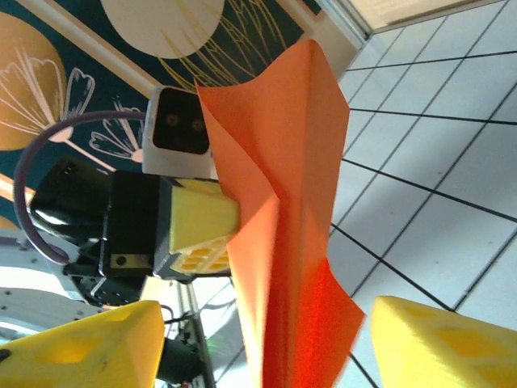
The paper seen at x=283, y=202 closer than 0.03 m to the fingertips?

no

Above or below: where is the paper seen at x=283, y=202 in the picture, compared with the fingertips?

above

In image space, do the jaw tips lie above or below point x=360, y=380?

above

